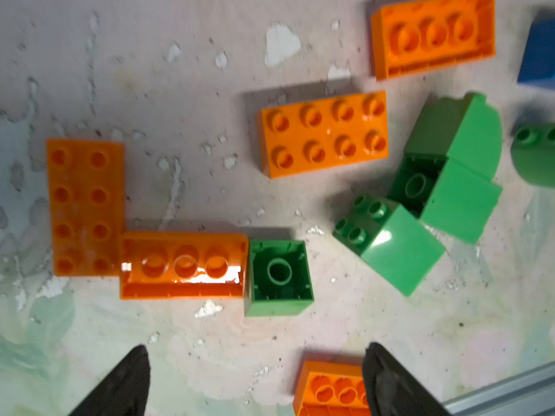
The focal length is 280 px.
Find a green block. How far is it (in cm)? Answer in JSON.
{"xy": [381, 233], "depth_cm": 13.8}
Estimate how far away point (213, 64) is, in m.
0.140
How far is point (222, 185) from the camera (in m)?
0.152
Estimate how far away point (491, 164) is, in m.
0.142
